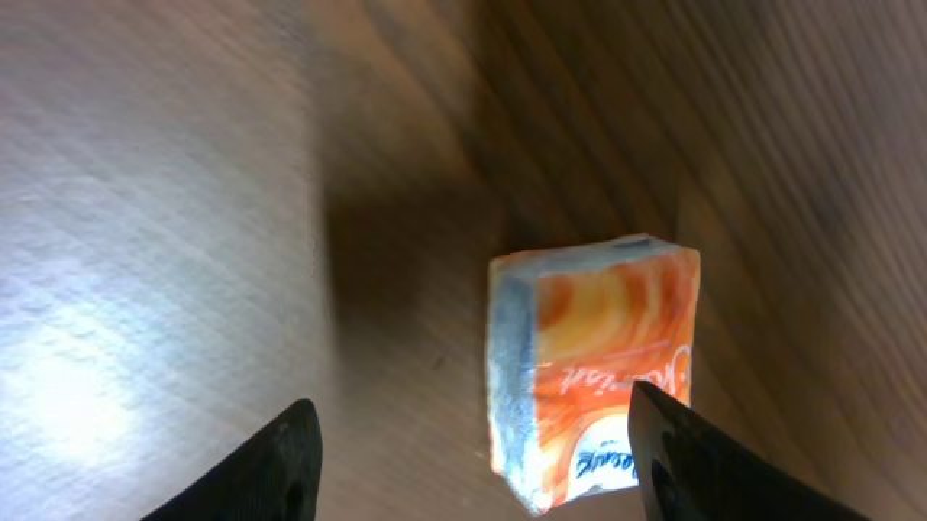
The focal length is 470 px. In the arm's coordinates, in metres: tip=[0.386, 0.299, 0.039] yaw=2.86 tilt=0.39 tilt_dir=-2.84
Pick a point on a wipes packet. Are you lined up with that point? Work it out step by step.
Wipes packet: pixel (594, 301)
Where the gripper would land: (407, 344)
Gap right in the image ≈ 0.038 m
Gap up in the image ≈ 0.020 m
Image right, in the arm's axes = (cos(yaw), sin(yaw)) = (cos(2.86), sin(2.86)) = (-0.961, 0.278)
Image up, in the arm's axes = (-sin(yaw), cos(yaw)) = (-0.278, -0.961)
Move = gap right · image right + gap up · image up = 0.038 · (-0.961, 0.278) + 0.020 · (-0.278, -0.961) = (-0.042, -0.009) m
Target = tip + move = (0.386, 0.299) + (-0.042, -0.009) = (0.344, 0.290) m
Distance to move = √((-0.042)² + (-0.009)²) = 0.043 m
Lined up (within 0.02 m)? 0.043 ≥ 0.02, so no
